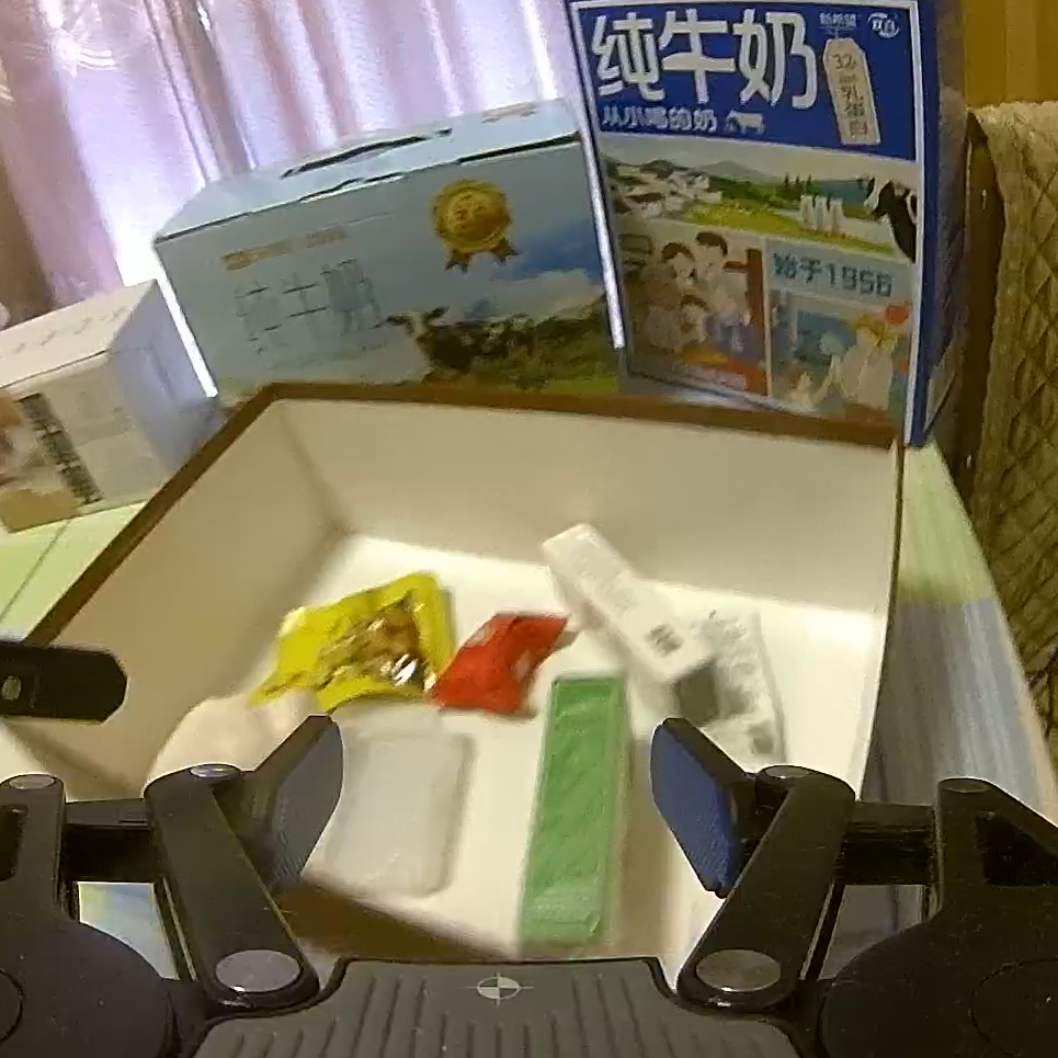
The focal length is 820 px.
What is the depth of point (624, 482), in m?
0.398
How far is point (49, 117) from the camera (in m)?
1.318
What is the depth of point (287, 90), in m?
1.279
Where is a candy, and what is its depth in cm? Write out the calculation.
Position in the image: (496, 662)
Edge pixels: (467, 641), (531, 677)
Apparent span = sqrt((531 - 467)**2 + (677 - 641)**2) = 73 px
True span ~ 3.6 cm
Depth = focal length * true span / apparent span = 820 * 3.6 / 73 = 40.4 cm
